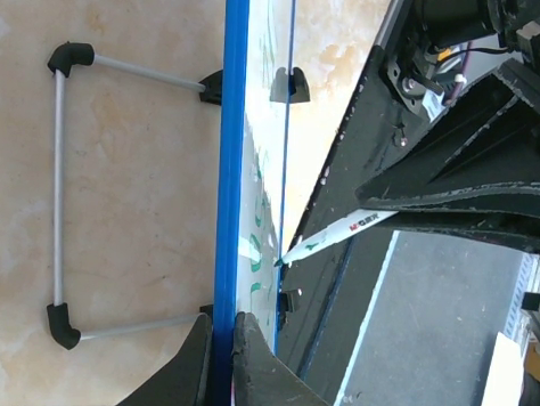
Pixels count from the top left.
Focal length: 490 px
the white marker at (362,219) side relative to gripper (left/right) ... Right
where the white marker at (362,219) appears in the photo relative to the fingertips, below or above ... Above
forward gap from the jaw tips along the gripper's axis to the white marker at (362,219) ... 9.1 centimeters
